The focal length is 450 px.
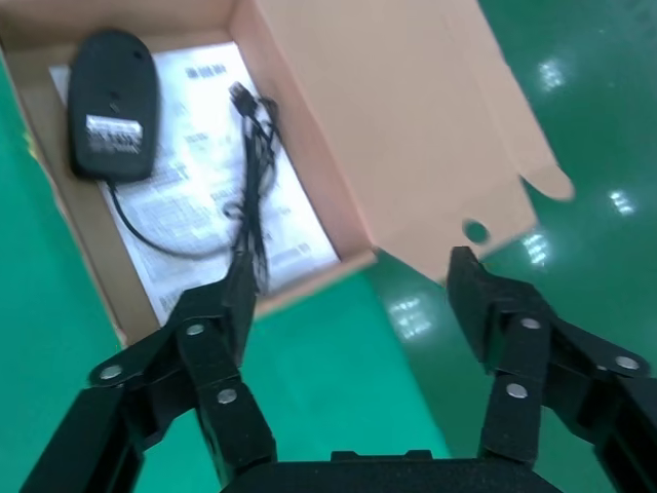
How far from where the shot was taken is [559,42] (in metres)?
0.62

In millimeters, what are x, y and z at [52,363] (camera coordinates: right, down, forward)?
(-167, 70, 267)

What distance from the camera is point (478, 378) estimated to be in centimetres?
42.3

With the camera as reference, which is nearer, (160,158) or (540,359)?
(540,359)

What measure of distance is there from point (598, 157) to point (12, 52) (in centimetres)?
65.6

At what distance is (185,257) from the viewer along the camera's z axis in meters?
0.32

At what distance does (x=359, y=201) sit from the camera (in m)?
0.34

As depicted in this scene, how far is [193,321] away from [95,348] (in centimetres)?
20.6

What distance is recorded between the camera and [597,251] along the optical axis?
55.8cm

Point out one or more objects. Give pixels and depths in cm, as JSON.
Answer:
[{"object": "mouse", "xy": [112, 103], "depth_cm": 29.8}, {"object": "box", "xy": [400, 123], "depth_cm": 37.5}]

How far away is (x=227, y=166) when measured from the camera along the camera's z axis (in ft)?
1.14

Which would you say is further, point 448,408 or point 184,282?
point 448,408

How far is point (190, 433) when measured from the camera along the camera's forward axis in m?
0.29

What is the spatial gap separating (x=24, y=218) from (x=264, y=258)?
15.8cm

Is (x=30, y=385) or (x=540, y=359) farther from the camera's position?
(x=30, y=385)

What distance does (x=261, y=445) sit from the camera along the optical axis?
76 mm

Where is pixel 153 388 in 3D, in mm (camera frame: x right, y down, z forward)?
(-39, 32, 99)

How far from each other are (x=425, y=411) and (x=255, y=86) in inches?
12.25
